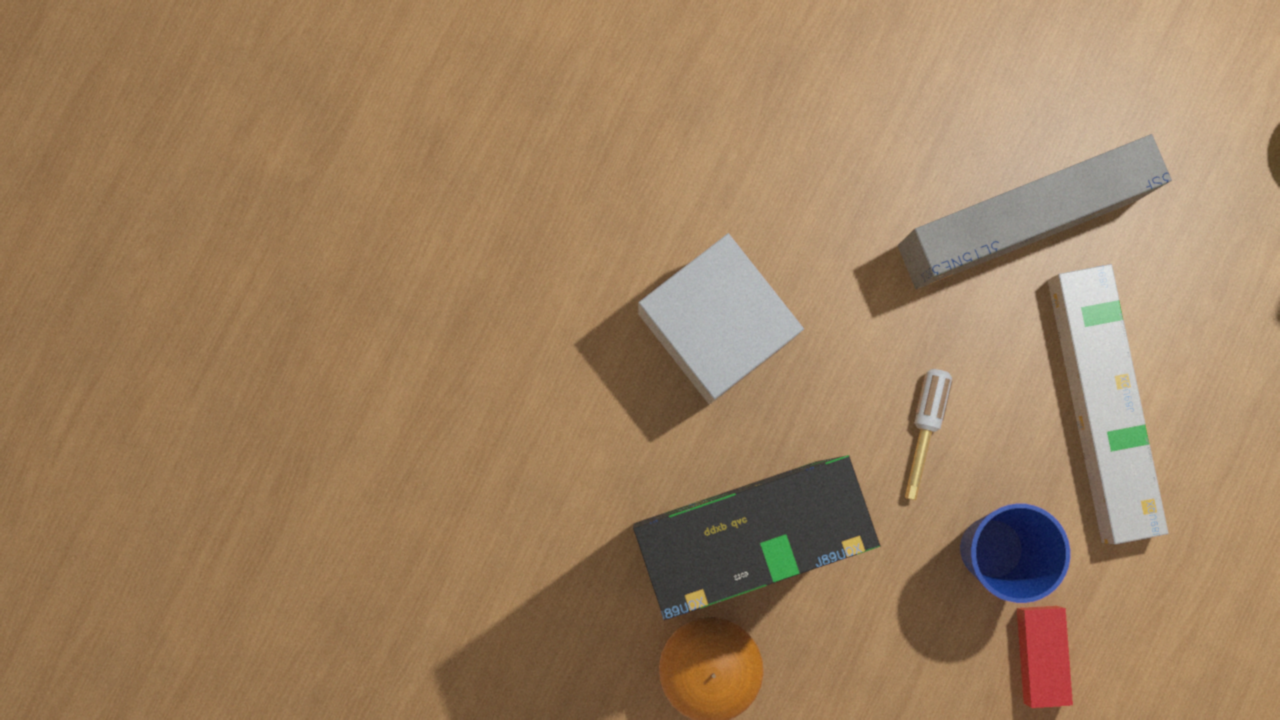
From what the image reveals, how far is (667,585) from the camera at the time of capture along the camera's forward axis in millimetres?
1115

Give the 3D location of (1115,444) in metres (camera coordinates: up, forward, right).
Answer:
(-0.062, 1.299, 0.348)

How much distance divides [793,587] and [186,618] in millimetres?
454

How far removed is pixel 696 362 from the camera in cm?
125.8

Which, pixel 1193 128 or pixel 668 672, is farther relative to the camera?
pixel 1193 128

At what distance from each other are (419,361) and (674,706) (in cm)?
31.9

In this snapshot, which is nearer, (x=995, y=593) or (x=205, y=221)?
(x=995, y=593)

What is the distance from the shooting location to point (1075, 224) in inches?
52.40

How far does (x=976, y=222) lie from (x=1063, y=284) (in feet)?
0.31

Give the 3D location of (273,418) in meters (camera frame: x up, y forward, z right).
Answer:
(-0.044, 1.338, -0.276)

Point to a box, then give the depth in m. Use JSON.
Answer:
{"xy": [719, 319], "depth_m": 1.261}

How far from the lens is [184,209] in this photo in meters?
1.35

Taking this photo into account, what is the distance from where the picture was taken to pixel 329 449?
1.34 m

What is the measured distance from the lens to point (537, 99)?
53.40 inches

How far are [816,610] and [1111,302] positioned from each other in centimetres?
31.5

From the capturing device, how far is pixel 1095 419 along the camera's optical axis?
1301 mm

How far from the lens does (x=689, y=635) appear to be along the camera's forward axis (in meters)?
1.27
